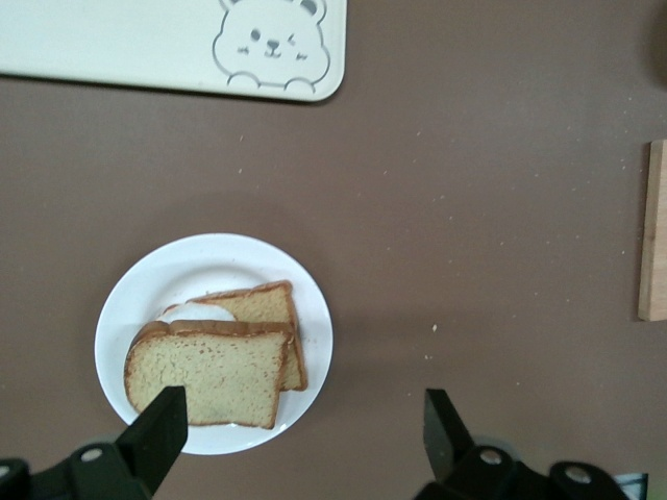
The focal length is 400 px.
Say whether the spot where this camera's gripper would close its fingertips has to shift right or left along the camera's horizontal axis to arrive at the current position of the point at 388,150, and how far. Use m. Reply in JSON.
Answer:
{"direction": "right", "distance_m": 0.068}

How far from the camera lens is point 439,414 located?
5.02 inches

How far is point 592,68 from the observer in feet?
1.600

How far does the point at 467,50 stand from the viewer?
1.472 feet

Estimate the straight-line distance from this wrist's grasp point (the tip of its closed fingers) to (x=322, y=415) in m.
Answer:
0.328

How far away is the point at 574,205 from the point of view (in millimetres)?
505

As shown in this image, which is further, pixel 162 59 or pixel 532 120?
pixel 532 120

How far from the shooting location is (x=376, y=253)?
454 mm

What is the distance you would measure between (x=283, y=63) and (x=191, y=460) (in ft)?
1.423

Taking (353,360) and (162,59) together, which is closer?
(162,59)

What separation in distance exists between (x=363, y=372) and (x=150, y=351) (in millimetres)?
234

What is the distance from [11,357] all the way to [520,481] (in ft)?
1.502

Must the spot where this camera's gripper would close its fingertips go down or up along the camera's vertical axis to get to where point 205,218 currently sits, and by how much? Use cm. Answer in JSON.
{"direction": "up", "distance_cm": 9.4}

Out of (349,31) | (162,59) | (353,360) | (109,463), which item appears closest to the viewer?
(109,463)

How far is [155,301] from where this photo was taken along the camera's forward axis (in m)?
0.387

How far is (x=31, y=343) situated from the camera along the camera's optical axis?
386 mm

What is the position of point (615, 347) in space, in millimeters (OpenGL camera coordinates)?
(383, -131, -548)

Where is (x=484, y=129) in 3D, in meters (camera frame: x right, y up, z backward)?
(0.171, 0.141, -0.465)

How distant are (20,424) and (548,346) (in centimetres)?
60.3

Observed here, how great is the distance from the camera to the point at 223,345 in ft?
1.188

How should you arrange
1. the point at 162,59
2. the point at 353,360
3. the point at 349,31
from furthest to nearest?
the point at 353,360, the point at 349,31, the point at 162,59

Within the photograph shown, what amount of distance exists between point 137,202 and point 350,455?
0.371 m

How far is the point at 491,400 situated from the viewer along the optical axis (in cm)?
51.3

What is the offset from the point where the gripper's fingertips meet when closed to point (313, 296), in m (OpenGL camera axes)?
(-0.012, 0.014, -0.247)

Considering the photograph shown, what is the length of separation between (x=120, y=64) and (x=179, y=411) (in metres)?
0.355

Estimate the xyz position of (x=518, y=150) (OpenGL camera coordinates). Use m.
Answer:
(0.217, 0.121, -0.478)

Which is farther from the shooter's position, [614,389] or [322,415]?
[614,389]
